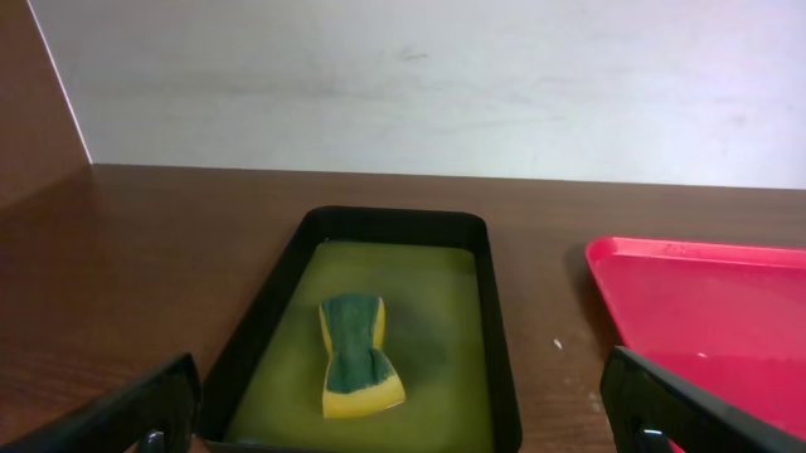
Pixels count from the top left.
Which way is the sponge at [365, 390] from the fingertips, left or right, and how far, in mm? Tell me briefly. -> Looks like 24mm left.
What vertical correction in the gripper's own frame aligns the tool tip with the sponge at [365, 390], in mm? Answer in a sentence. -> Move the gripper 135mm down.
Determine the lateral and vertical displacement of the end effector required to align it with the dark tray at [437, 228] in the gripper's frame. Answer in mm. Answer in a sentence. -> You'd move 36mm right and 123mm down.
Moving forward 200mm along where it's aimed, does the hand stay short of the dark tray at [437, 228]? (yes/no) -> Yes
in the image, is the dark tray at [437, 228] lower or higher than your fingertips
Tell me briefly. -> The dark tray at [437, 228] is higher in the image.
